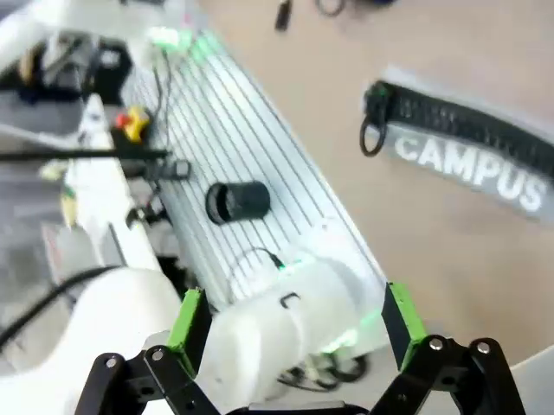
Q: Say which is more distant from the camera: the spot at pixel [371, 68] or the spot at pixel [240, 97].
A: I think the spot at pixel [240, 97].
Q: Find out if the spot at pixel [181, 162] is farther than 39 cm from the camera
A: yep
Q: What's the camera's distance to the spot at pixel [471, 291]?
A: Around 27.8 cm.
